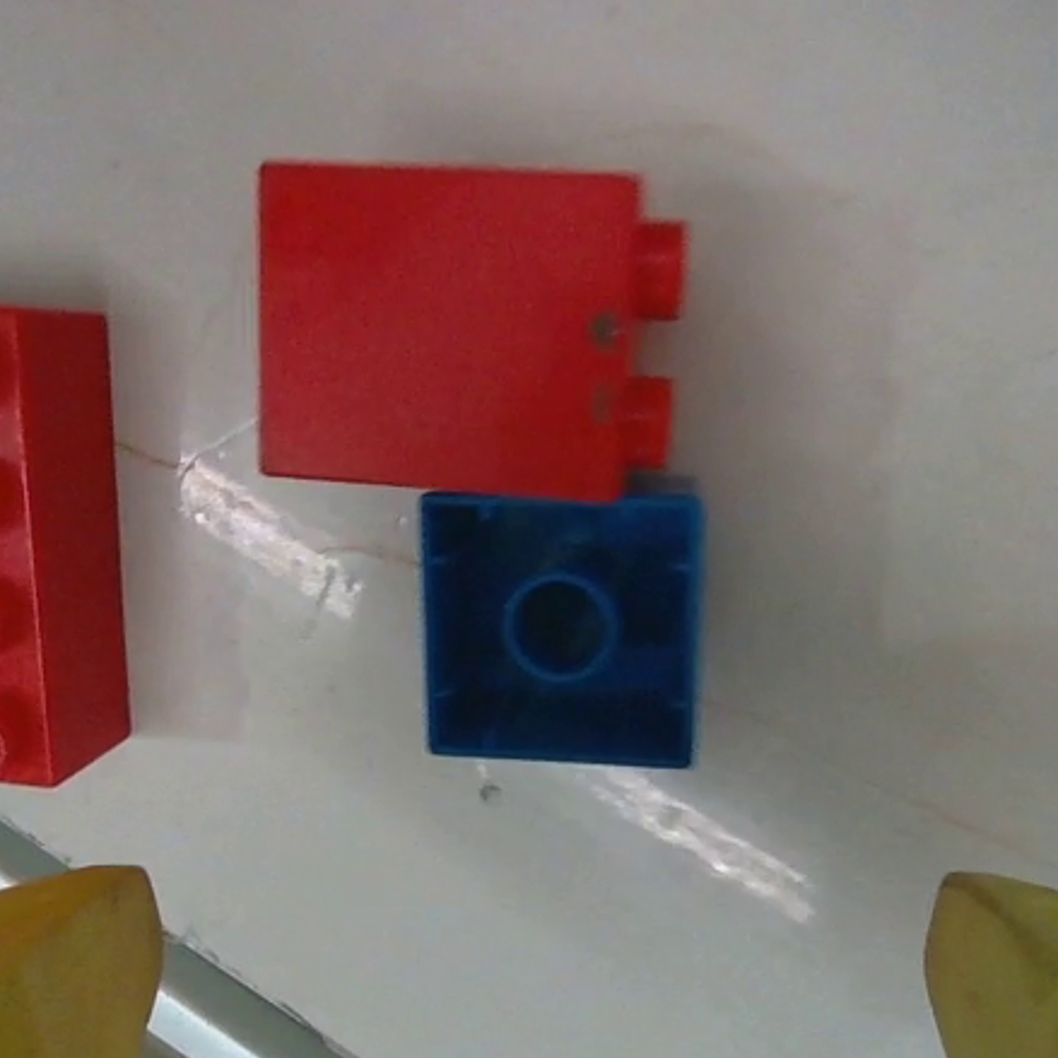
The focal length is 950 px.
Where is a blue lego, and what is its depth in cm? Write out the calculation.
Position in the image: (562, 603)
Edge pixels: (425, 630), (697, 630)
Apparent span = 697 − 425 = 272 px
True span ≈ 3.1 cm
Depth = focal length × true span / apparent span = 950 × 3.1 / 272 = 10.8 cm
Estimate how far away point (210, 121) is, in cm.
12.3
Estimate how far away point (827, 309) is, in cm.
11.7
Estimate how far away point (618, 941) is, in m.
0.141
